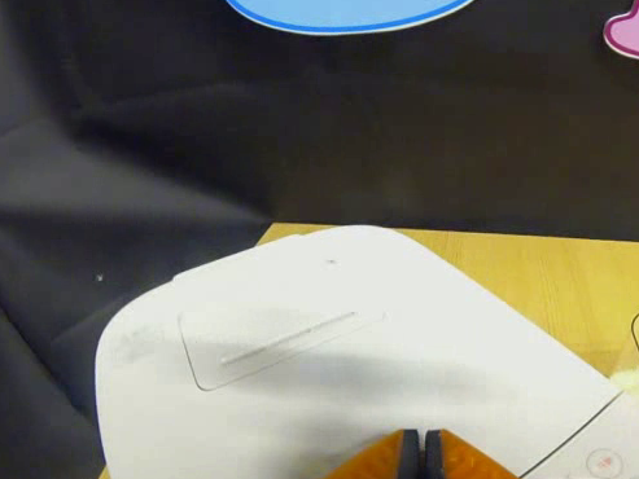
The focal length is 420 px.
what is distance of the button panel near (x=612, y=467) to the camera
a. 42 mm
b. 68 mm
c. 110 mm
c
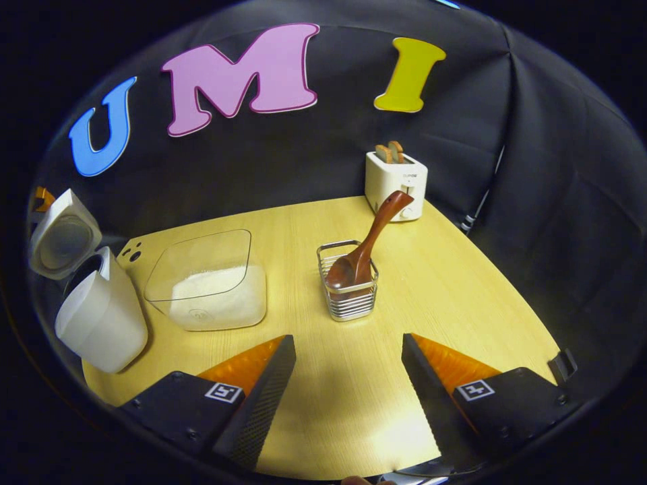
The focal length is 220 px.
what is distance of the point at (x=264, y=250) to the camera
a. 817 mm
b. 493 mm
b
